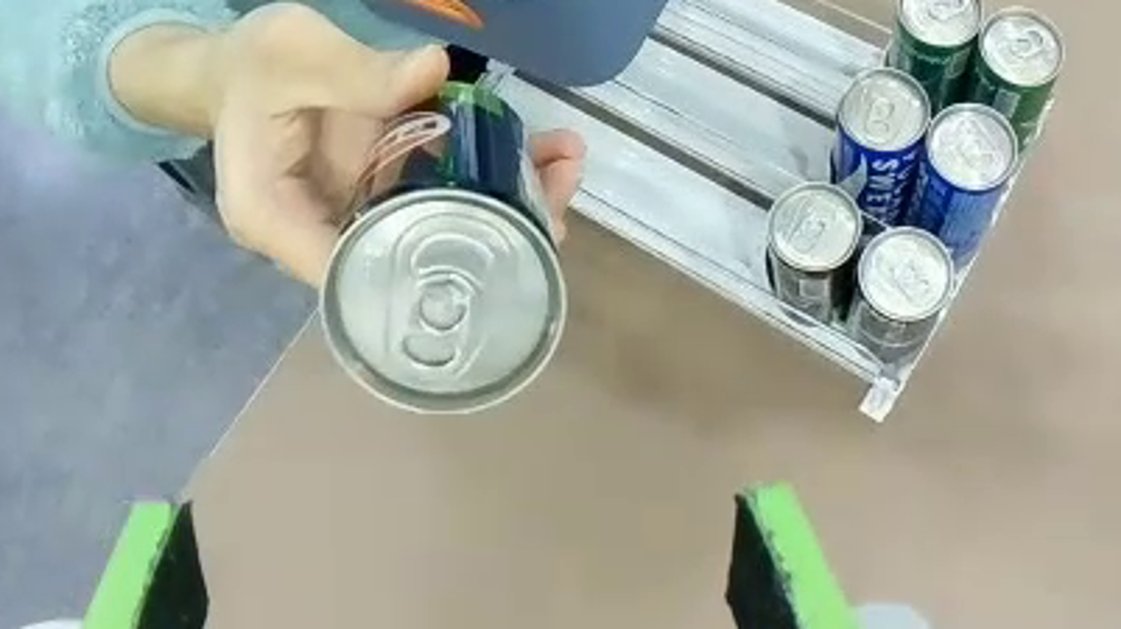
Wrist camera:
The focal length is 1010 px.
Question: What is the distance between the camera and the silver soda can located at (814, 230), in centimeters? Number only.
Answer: 52.3

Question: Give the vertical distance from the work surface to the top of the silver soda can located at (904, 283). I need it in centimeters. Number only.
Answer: 12.5

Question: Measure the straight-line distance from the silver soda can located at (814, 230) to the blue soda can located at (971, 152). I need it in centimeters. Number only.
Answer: 9.7

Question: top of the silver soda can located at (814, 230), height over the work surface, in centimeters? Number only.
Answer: 12.5

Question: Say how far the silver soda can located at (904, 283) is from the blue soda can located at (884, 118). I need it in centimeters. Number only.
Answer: 9.1

